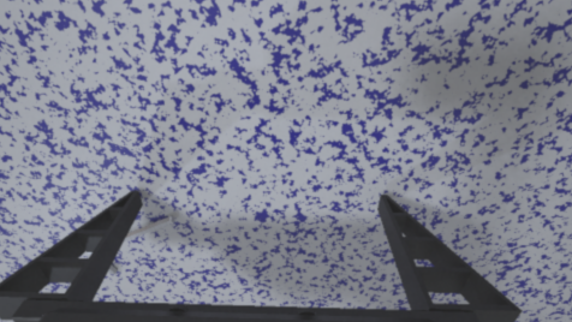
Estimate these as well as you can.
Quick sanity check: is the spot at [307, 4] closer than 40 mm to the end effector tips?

no

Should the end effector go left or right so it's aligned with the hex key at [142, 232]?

left

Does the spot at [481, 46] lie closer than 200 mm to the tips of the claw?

yes

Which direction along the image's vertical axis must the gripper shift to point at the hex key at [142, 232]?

down

